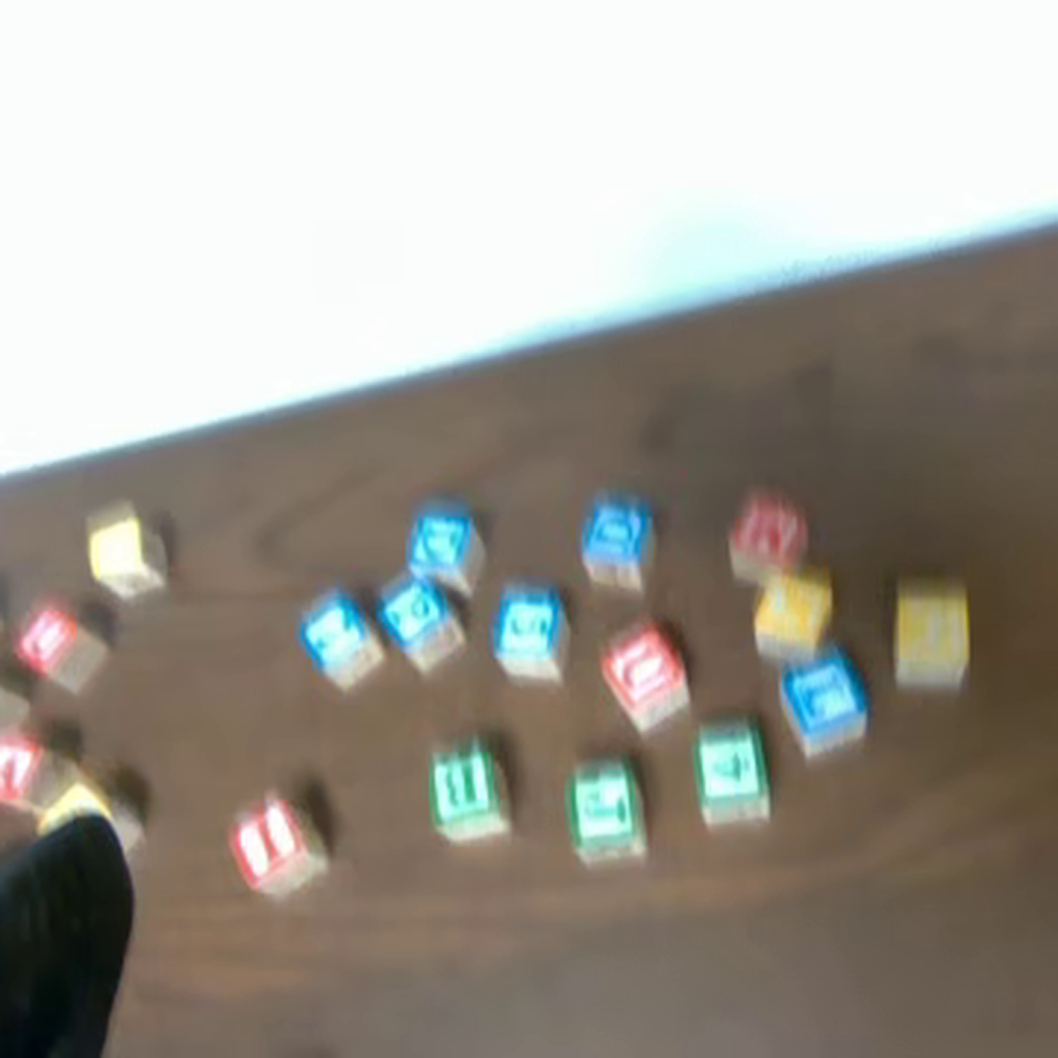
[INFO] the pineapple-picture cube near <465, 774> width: 0.034 metres
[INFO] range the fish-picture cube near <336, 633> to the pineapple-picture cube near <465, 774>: 0.108 metres
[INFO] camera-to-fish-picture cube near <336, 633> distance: 0.494 metres
